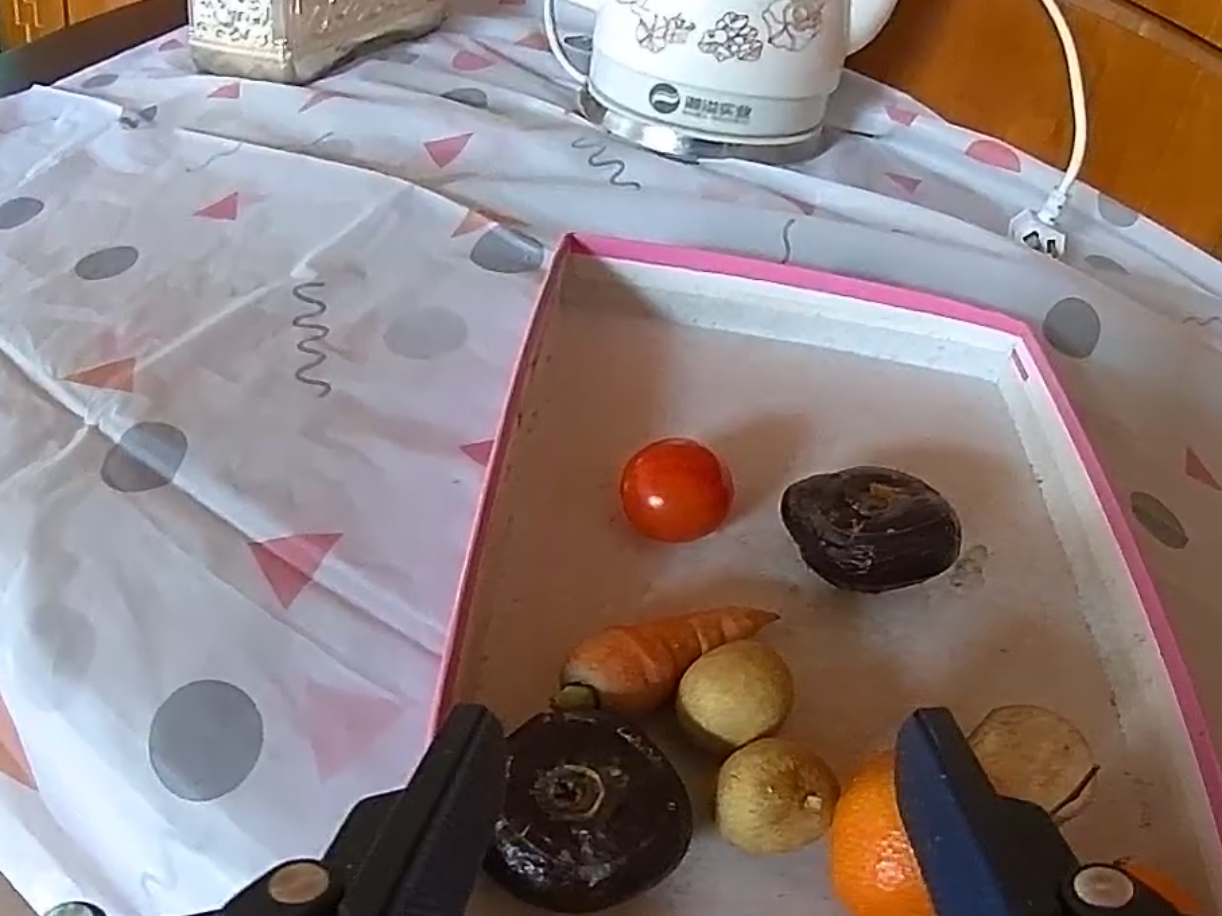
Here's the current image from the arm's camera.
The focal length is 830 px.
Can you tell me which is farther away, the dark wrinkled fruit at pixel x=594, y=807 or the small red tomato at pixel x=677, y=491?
small red tomato
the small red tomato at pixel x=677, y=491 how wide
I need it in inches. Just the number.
1.2
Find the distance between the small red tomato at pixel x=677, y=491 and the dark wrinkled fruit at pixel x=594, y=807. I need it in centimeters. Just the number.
9.2
